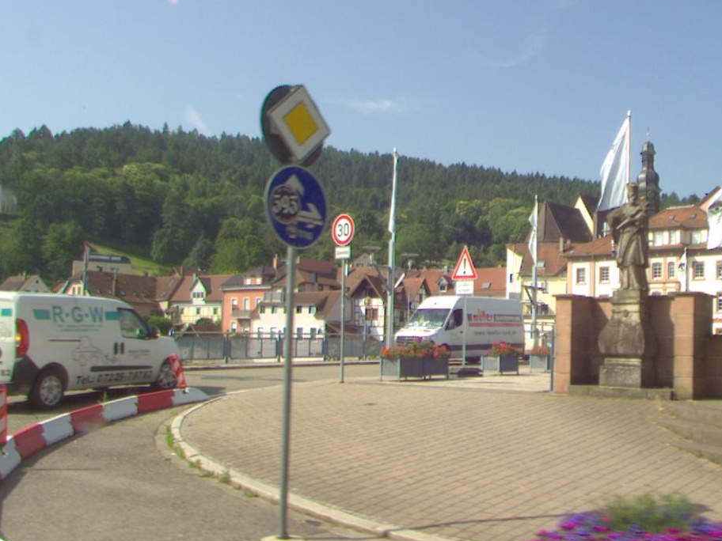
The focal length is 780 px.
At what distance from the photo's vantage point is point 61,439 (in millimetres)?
10217

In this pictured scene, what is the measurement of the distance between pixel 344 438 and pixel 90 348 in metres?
6.46

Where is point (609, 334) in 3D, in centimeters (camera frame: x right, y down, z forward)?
(408, 99, 1225)

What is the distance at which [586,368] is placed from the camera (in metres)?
13.0

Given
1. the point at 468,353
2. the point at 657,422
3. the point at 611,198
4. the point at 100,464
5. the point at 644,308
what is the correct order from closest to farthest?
the point at 100,464, the point at 657,422, the point at 644,308, the point at 611,198, the point at 468,353

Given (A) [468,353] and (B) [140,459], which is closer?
(B) [140,459]

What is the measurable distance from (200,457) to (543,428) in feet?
13.7

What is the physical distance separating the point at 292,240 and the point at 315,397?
769 centimetres

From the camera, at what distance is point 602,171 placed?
26.9 metres

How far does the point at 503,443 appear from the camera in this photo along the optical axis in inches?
349

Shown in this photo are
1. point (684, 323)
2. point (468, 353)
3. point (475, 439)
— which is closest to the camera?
point (475, 439)

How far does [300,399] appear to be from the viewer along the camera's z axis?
1296 cm

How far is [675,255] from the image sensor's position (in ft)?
244

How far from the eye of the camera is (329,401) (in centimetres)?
1269

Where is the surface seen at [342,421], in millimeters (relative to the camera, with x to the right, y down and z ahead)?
(-230, 1990, 10750)

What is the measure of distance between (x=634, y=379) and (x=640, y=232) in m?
2.36

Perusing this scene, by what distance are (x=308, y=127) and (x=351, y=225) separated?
9717mm

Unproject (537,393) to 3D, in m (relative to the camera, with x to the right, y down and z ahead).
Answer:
(2.99, 1.99, 12.80)

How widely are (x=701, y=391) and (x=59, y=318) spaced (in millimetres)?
10383

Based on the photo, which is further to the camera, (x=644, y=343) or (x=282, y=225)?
(x=644, y=343)

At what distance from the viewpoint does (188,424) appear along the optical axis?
36.3ft

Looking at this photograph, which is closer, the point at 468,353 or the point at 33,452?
the point at 33,452

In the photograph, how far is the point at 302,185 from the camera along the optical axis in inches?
234
